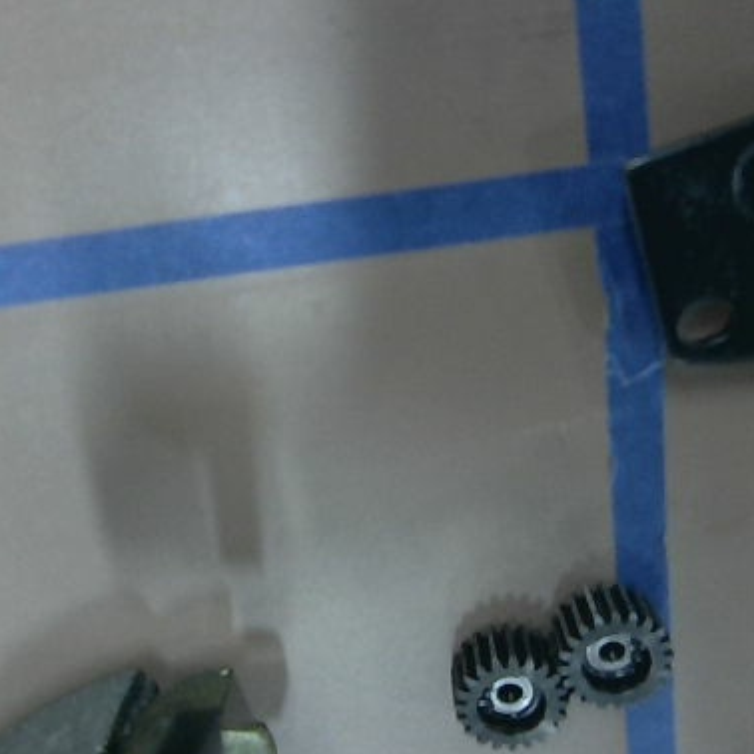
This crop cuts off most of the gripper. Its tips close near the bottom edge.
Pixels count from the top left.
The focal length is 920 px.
[request] Describe the move, relative to the hand, that would put the fingertips at the gear @ (607, 633).
(A) right 22 mm, up 13 mm, forward 10 mm (B) left 22 mm, up 13 mm, forward 10 mm
[reply] A
